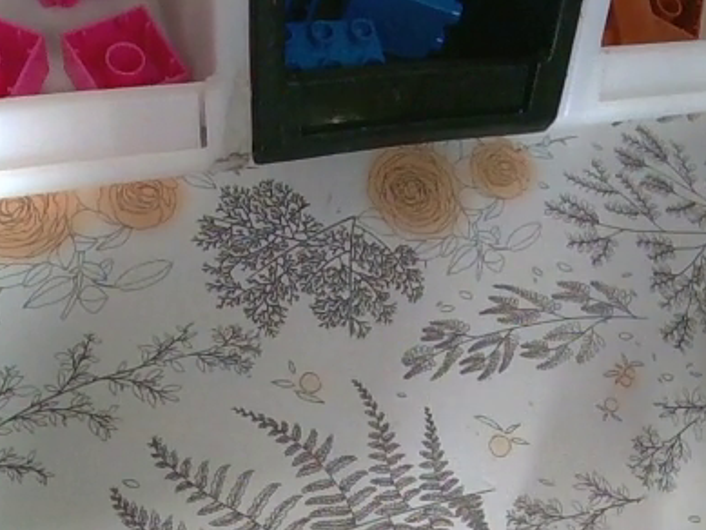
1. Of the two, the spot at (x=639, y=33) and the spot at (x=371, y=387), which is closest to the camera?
the spot at (x=371, y=387)
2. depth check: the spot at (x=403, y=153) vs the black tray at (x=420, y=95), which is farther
the spot at (x=403, y=153)
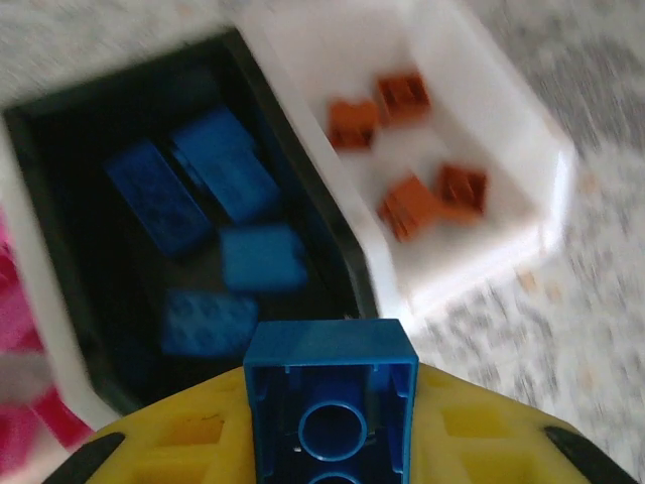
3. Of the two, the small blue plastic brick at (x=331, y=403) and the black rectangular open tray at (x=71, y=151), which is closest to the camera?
the small blue plastic brick
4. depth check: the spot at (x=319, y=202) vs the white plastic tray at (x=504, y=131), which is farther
the white plastic tray at (x=504, y=131)
